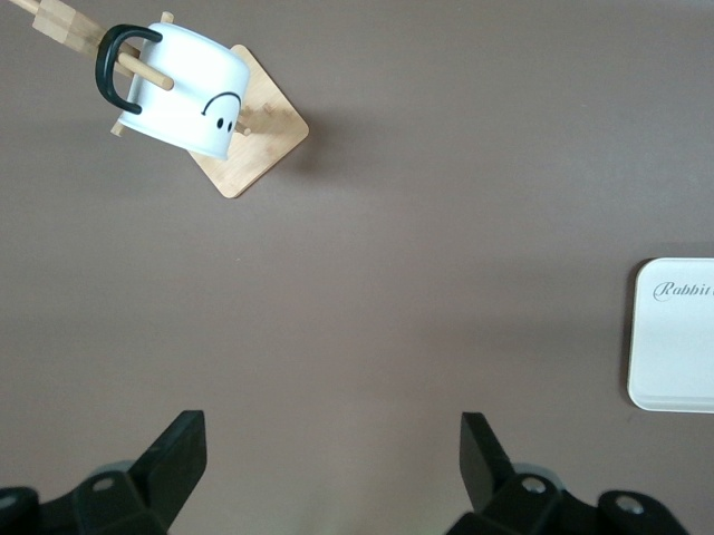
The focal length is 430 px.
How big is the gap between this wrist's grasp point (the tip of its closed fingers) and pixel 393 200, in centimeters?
48.9

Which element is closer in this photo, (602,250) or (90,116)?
(602,250)

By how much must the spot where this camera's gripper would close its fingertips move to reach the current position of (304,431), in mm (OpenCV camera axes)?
(-79, 189, 513)

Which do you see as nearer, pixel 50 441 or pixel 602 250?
pixel 602 250

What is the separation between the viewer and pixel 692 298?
1.961ft

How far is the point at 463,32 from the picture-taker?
23.01 inches

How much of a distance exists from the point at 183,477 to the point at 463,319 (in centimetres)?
54.1

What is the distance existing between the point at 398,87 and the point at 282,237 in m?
0.270

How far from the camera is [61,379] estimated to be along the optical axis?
2.315 ft

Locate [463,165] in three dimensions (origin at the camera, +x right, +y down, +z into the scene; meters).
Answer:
(0.145, -0.150, 0.606)

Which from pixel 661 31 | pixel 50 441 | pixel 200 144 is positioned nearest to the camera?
pixel 200 144

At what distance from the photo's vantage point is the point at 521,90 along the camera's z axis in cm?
58.7

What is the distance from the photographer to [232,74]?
346 mm

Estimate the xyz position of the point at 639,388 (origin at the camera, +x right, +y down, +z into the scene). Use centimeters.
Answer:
(40.1, 16.7, 61.5)

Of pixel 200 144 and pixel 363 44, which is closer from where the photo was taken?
pixel 200 144

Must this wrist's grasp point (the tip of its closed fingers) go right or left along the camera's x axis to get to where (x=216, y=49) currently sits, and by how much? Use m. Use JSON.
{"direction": "left", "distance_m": 0.102}

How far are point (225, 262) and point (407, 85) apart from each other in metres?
0.369

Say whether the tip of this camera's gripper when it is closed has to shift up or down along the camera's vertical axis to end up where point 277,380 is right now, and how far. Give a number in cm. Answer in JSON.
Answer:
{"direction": "down", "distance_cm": 10.6}

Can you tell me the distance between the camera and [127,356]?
690mm

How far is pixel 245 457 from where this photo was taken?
2.271 feet

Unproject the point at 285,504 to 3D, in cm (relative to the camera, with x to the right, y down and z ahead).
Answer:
(-12.2, 37.7, 69.6)

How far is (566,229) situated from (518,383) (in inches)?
9.26

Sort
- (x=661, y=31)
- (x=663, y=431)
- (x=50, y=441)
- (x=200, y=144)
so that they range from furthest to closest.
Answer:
(x=50, y=441), (x=663, y=431), (x=661, y=31), (x=200, y=144)

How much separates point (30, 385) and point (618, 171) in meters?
0.968

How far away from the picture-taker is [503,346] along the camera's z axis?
63.3cm

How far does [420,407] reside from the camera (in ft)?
2.151

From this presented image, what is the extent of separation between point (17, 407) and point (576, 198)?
0.943 metres
